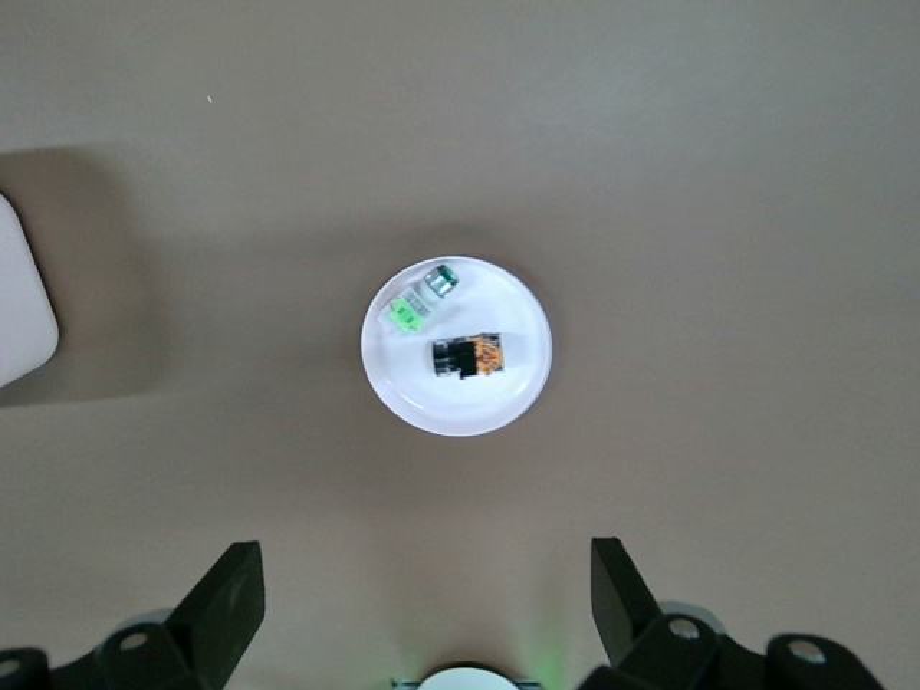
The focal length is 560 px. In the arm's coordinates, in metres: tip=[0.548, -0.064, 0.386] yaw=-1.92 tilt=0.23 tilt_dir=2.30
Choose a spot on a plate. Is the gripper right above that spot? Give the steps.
Plate: at (490, 302)
Spot straight below the gripper: (491, 283)
Offset right in the picture ≈ 0.000 m
Offset up in the picture ≈ -0.019 m
Picture right, in the arm's axes = (cos(yaw), sin(yaw)) = (cos(-1.92), sin(-1.92)) = (-0.342, -0.940)
Picture up, in the arm's axes = (-sin(yaw), cos(yaw)) = (0.940, -0.342)
Move = offset right × picture right + offset up × picture up = 0.000 × (-0.342, -0.940) + (-0.019) × (0.940, -0.342) = (-0.018, 0.006) m
Target = tip + move = (0.548, -0.064) + (-0.018, 0.006) = (0.530, -0.058) m
Length of the move = √((-0.018)² + 0.006²) = 0.019 m
Lined up (within 0.02 m)? 0.019 < 0.02, so yes
